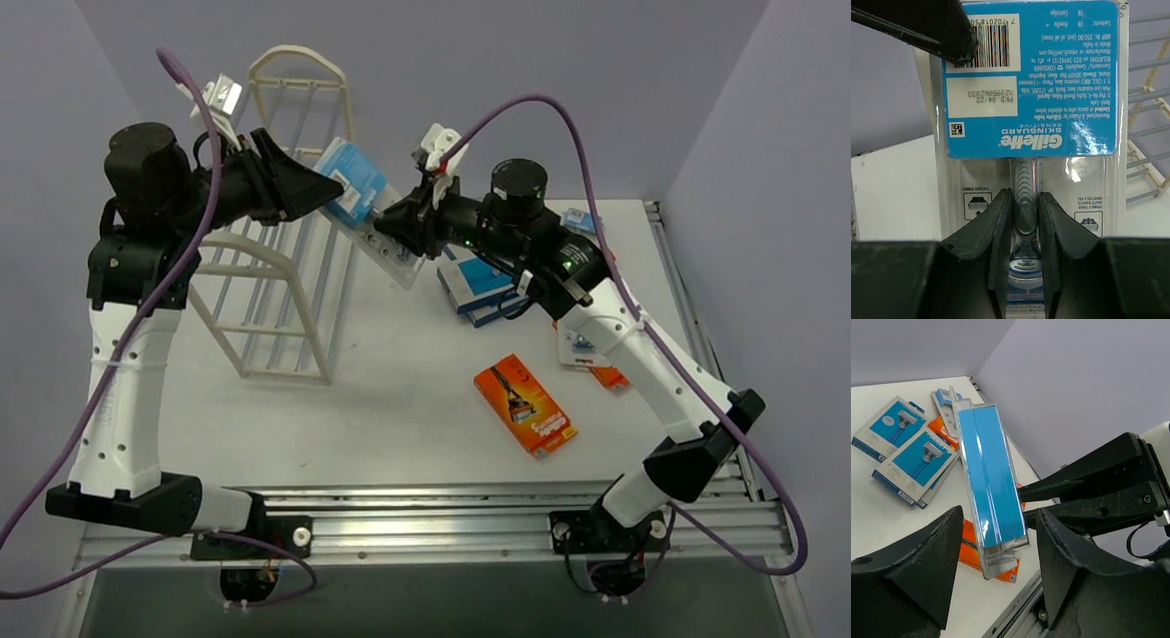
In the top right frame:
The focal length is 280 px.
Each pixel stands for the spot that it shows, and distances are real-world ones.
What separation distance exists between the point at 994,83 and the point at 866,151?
73.9cm

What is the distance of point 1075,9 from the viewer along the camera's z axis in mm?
115

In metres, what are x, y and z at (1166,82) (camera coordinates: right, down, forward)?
(0.332, -0.164, 0.561)

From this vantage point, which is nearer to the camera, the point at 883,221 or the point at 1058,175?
the point at 1058,175

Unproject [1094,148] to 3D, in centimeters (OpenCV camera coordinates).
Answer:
(3.9, -0.5, 12.5)

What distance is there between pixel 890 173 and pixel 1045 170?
61.6 centimetres

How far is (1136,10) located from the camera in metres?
0.58

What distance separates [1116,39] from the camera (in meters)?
0.12

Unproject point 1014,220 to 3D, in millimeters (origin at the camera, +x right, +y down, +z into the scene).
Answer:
(2, 30, 138)

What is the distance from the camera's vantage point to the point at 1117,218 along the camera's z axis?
152 mm

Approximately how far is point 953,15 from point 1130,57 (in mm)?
648

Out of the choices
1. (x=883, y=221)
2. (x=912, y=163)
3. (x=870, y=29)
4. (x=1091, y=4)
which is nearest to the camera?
(x=1091, y=4)

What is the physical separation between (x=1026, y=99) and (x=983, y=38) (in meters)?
0.03

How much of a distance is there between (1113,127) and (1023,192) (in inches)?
2.09

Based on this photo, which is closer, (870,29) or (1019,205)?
(1019,205)

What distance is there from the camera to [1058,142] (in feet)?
0.41

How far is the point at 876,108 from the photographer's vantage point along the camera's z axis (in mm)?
674

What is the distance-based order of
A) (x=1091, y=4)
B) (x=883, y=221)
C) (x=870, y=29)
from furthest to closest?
(x=883, y=221) > (x=870, y=29) > (x=1091, y=4)

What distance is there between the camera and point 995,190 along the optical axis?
155mm

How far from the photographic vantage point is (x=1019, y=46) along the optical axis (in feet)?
0.39

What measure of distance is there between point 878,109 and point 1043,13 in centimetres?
65.5

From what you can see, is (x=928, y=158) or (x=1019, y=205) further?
(x=928, y=158)

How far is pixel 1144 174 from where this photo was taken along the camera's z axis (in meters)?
0.68
